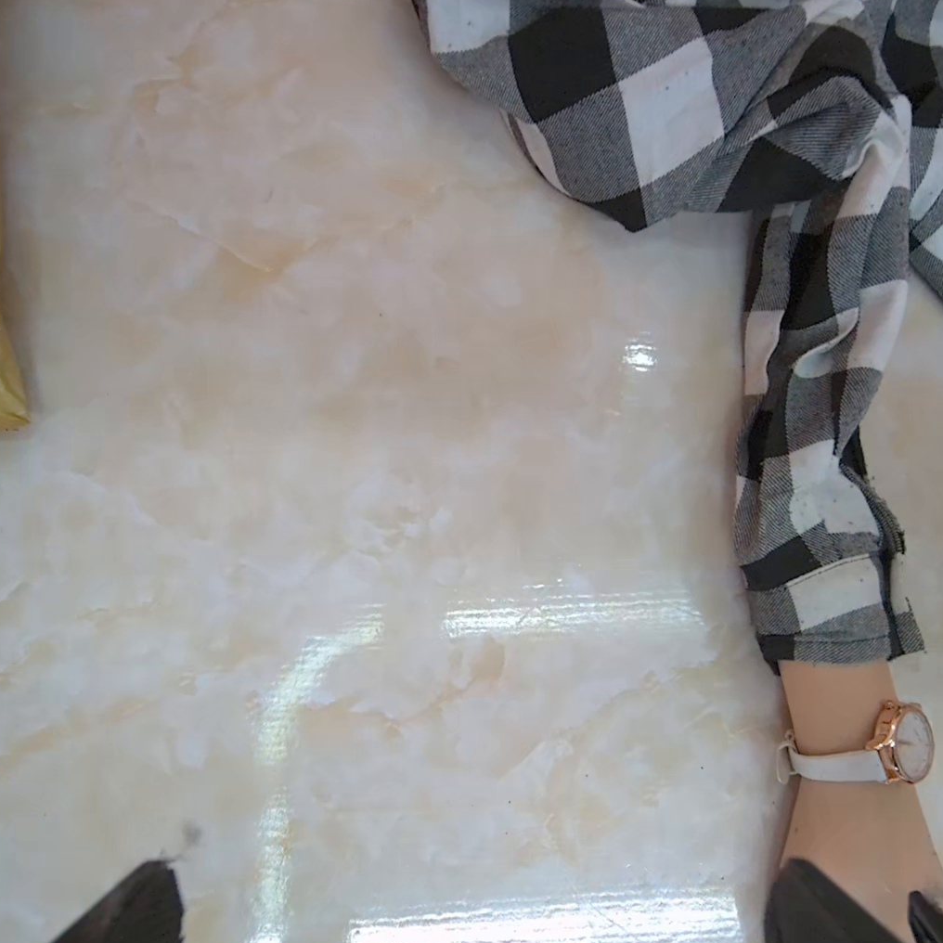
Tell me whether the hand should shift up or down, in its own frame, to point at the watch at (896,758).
Down
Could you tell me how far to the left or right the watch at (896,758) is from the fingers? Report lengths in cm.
17.0 cm to the right
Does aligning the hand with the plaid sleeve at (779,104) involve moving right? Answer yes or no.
Yes
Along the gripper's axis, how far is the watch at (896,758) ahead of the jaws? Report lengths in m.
0.128 m
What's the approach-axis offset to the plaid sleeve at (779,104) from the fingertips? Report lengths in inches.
9.2 in
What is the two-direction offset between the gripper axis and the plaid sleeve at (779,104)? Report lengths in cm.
11.8 cm to the right and 12.1 cm up
